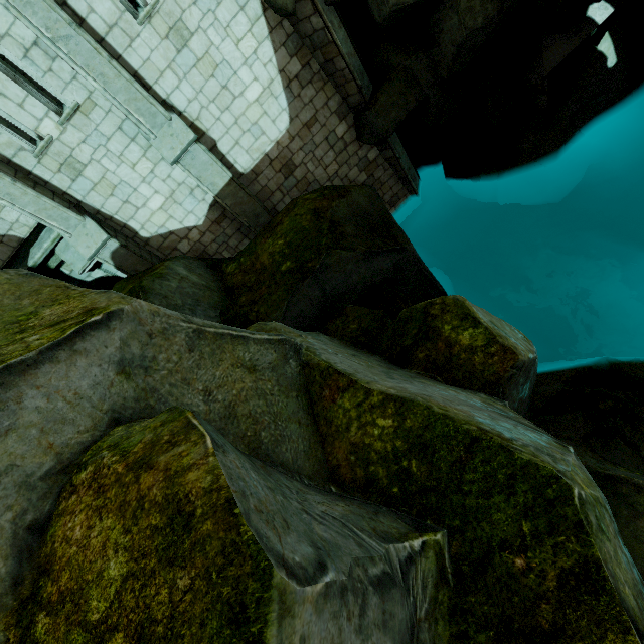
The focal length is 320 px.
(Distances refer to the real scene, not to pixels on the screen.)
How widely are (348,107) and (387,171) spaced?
98.7 inches

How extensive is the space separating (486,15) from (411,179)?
16.0 ft

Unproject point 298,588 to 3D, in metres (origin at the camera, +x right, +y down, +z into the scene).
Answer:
(-0.10, 1.12, 1.35)

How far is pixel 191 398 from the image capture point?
2811 millimetres

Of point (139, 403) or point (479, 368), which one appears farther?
point (479, 368)

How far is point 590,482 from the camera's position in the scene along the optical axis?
229 centimetres

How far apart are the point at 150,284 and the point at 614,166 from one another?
13841 mm

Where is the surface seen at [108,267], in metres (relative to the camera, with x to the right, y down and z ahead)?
(-5.90, -1.51, 8.89)

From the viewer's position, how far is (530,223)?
38.2 feet

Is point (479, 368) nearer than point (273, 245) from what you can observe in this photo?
Yes

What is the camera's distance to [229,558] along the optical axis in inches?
54.4

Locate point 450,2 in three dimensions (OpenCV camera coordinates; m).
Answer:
(2.52, -6.28, 6.33)

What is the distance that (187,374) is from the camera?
2900 mm

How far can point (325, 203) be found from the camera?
800 cm

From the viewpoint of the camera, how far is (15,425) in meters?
2.01

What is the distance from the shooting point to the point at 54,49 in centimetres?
565

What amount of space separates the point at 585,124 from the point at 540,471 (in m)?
11.8

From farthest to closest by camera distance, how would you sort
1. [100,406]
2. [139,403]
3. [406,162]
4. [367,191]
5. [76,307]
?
1. [406,162]
2. [367,191]
3. [76,307]
4. [139,403]
5. [100,406]

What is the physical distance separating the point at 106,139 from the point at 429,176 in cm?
1027

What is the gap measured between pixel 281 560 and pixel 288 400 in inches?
76.7

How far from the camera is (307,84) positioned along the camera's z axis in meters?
8.26

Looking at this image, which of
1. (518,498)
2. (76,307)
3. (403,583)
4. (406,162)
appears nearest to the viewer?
(403,583)

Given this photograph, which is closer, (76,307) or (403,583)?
(403,583)
